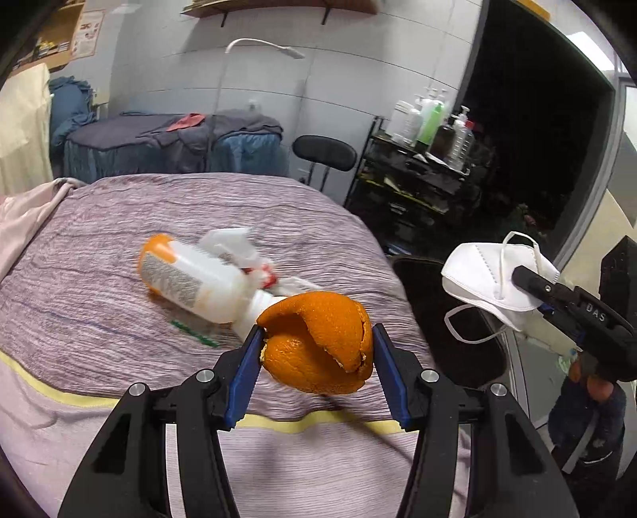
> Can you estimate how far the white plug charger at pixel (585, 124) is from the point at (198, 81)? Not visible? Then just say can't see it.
can't see it
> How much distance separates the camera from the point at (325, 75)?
96.2cm.
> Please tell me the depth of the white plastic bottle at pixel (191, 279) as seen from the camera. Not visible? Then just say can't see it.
20.4cm.
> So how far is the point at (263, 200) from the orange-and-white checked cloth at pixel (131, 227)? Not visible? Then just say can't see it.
can't see it
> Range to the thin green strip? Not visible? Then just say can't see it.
22.9cm.
